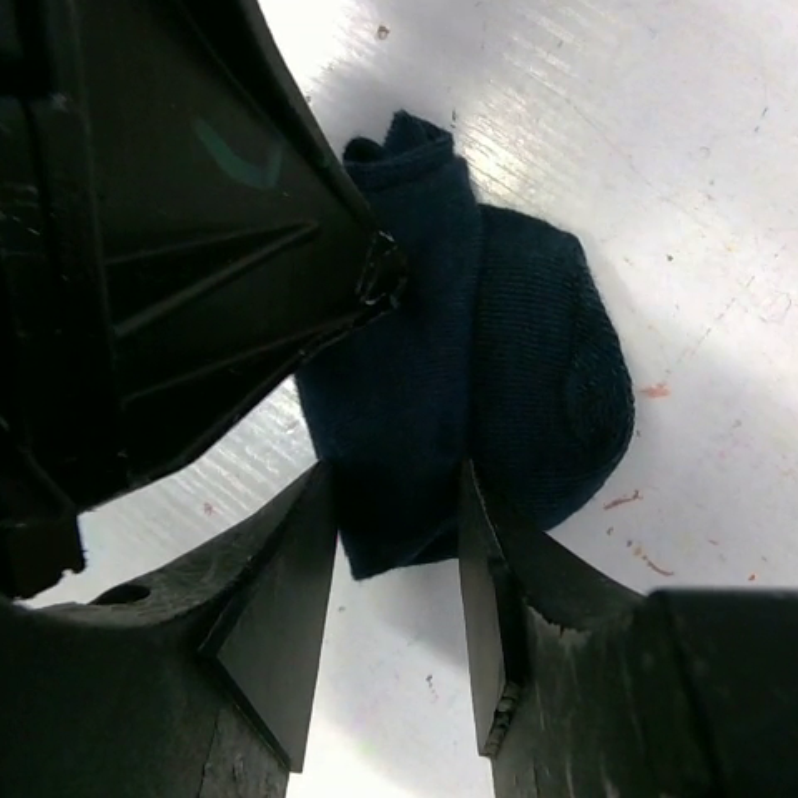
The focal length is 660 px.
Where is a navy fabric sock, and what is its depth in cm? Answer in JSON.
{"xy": [384, 394], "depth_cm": 14.5}
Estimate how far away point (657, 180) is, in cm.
14.5
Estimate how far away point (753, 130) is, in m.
0.140
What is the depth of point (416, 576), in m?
0.168
